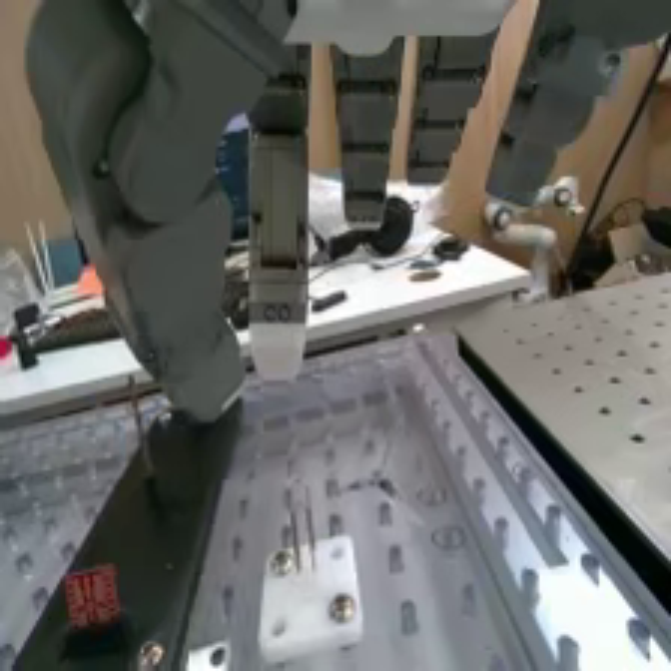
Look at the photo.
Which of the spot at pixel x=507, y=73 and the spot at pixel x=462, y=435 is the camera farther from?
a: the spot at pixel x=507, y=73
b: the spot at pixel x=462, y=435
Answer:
a: the spot at pixel x=507, y=73
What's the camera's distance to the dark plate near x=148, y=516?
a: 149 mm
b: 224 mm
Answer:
b: 224 mm
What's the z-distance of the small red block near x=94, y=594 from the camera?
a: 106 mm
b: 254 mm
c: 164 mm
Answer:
c: 164 mm
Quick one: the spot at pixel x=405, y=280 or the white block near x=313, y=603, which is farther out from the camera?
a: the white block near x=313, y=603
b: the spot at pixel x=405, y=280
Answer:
b: the spot at pixel x=405, y=280
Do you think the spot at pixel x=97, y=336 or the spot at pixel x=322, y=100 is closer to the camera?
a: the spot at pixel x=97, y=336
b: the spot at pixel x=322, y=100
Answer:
a: the spot at pixel x=97, y=336
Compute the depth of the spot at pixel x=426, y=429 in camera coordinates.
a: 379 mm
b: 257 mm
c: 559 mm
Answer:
b: 257 mm
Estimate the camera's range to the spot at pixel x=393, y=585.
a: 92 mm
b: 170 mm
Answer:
b: 170 mm
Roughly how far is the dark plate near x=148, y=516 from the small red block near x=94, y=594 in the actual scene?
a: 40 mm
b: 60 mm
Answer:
b: 60 mm
